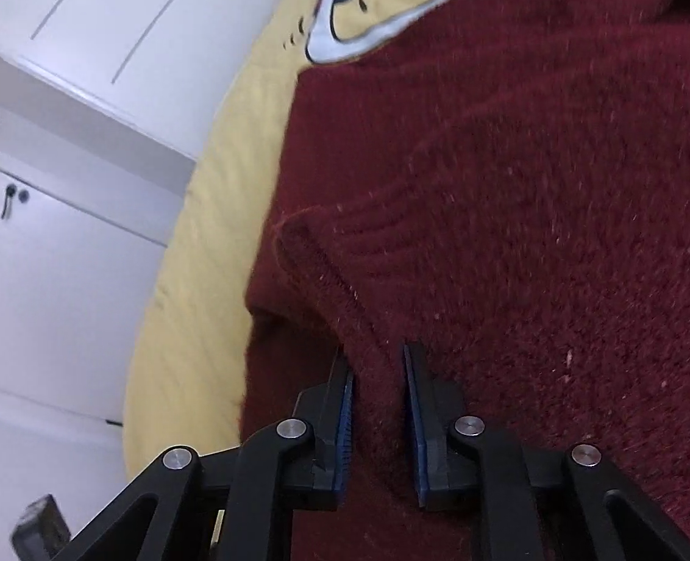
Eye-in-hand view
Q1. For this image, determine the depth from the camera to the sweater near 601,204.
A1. 0.099m

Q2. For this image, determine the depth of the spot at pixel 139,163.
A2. 1.103m

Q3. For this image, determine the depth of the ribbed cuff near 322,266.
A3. 0.157m

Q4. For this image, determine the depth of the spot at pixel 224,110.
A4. 0.554m

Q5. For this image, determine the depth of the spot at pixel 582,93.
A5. 0.106m

